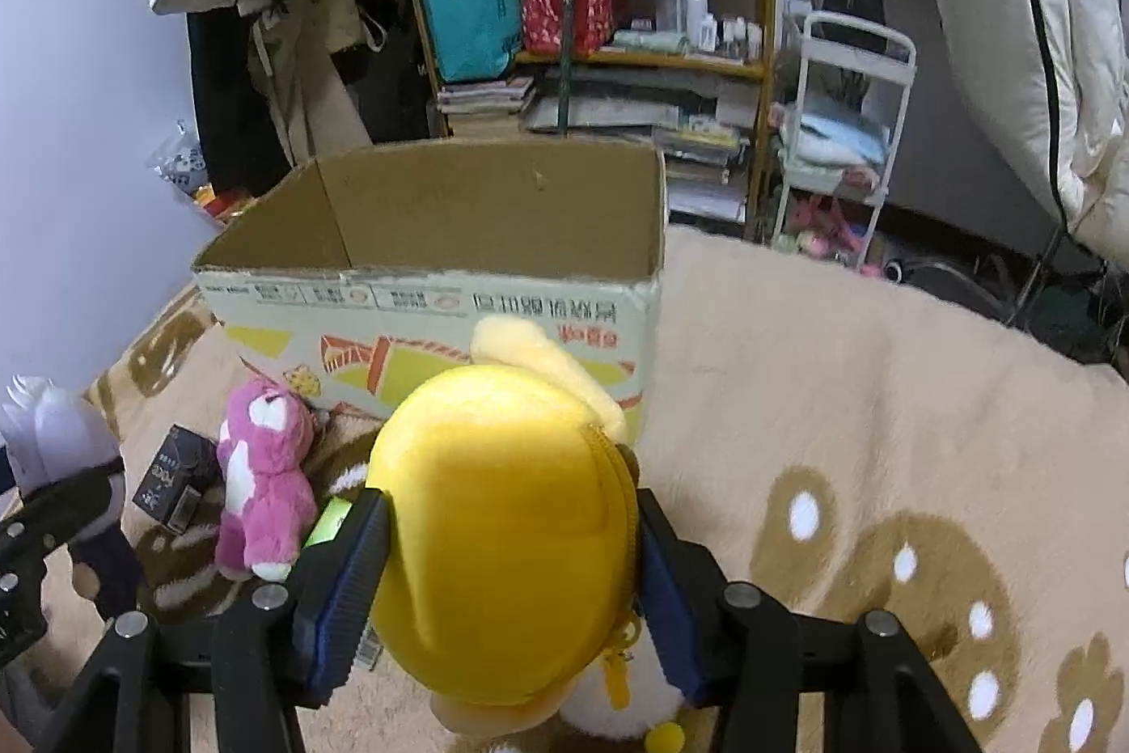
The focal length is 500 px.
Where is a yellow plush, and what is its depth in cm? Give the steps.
Location: (501, 539)
Edges: (393, 530), (637, 520)
Apparent size = sqrt((637 - 393)^2 + (530 - 520)^2) = 244 px
Real size ≈ 5.4 cm
Distance = focal length * real size / apparent size = 500 * 5.4 / 244 = 11.1 cm
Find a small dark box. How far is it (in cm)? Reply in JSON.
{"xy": [173, 478], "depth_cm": 25.7}
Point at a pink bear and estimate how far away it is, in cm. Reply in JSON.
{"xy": [266, 474], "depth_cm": 23.2}
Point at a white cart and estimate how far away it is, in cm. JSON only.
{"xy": [848, 102], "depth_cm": 71.9}
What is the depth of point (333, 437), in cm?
29.4
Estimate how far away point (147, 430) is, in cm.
32.5
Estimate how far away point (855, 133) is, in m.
0.640
